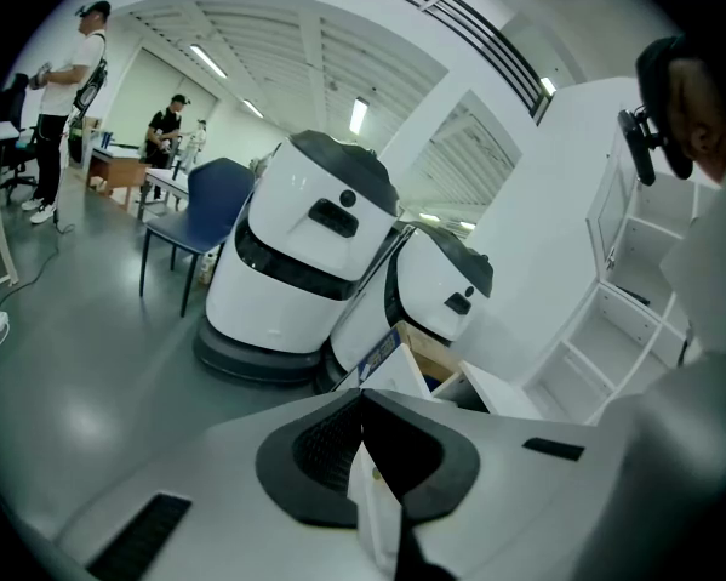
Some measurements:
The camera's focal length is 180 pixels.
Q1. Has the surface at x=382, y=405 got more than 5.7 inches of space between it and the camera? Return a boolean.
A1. False

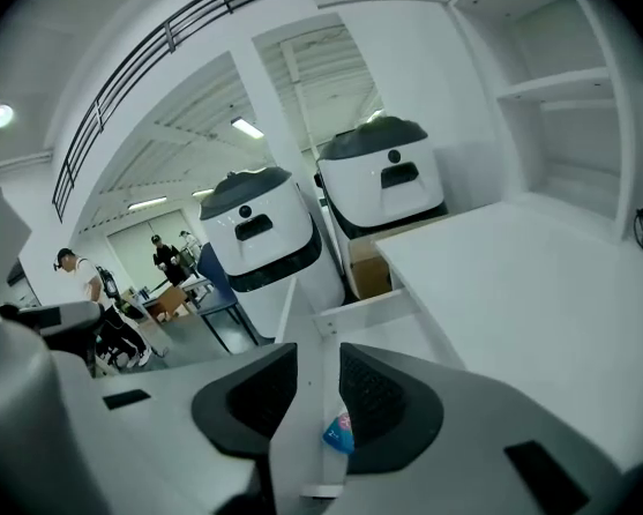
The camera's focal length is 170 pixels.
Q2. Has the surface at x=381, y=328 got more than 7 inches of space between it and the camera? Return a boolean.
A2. True

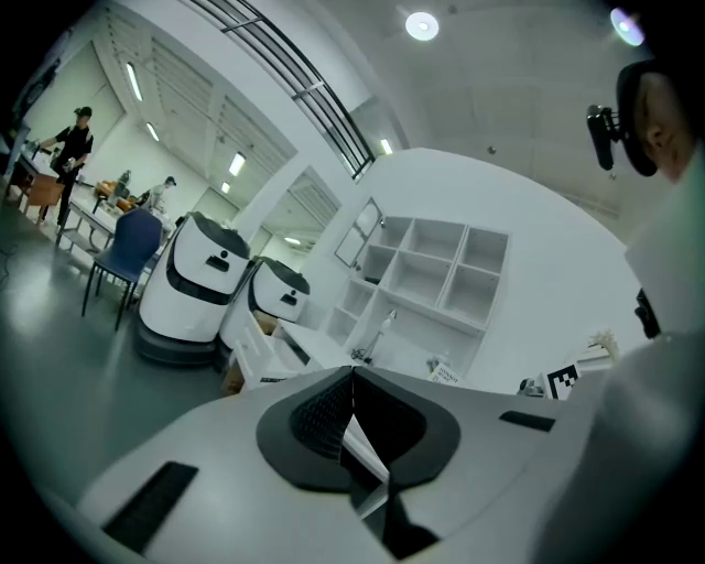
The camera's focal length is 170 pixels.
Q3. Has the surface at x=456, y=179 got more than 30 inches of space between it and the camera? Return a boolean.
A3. True

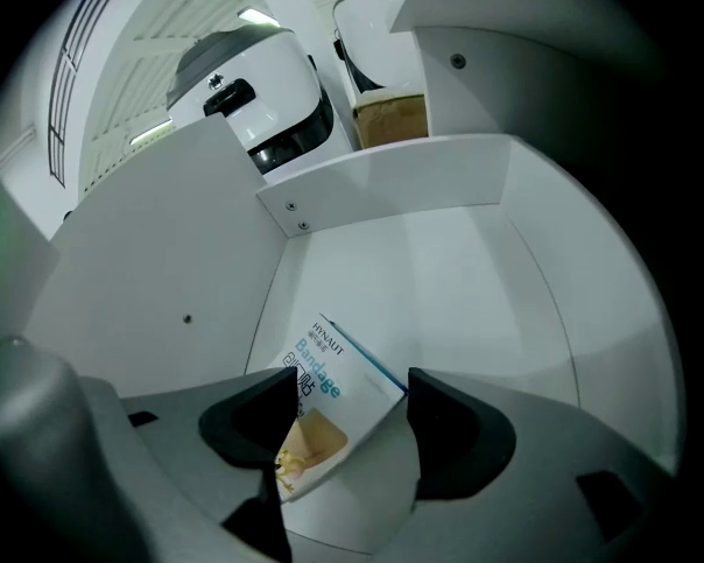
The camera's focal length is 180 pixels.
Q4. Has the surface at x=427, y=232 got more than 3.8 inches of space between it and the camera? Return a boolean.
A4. True

